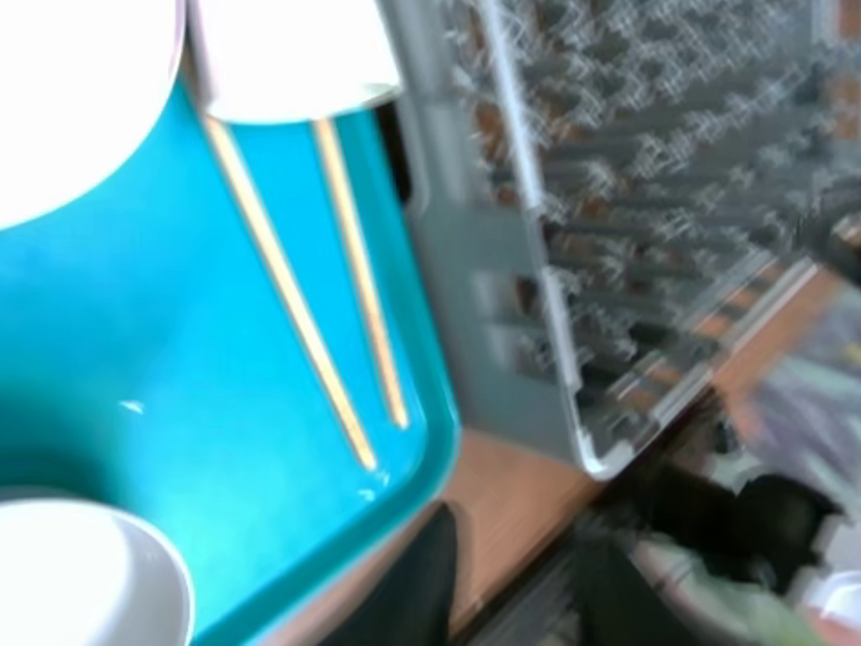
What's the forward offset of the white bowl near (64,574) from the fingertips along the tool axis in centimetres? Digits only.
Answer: 9.5
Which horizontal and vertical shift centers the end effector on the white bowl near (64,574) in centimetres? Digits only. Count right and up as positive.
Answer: (-18.3, -12.4)
